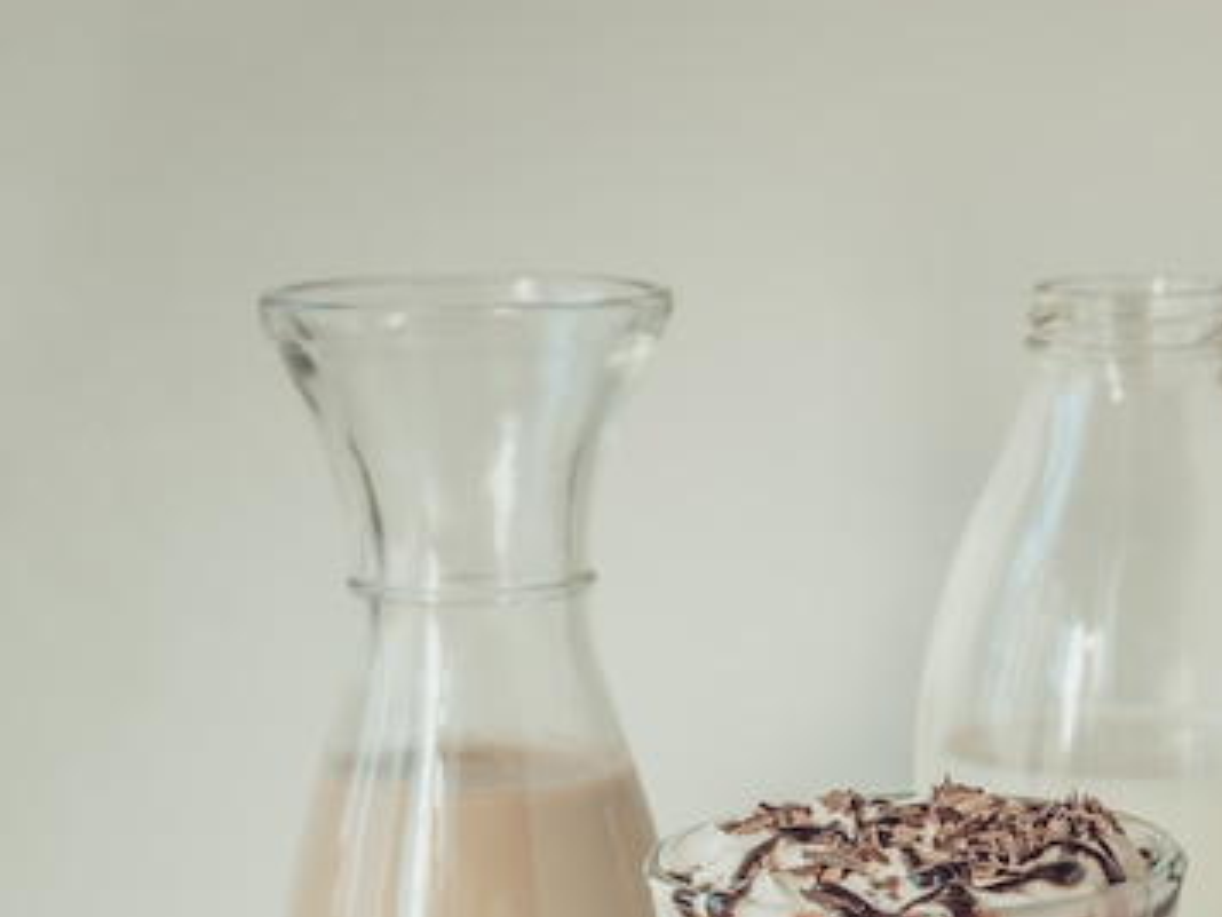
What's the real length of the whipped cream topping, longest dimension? 6.5 cm.
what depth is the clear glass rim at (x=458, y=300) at 88.0 cm.
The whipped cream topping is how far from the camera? 67.1 cm.
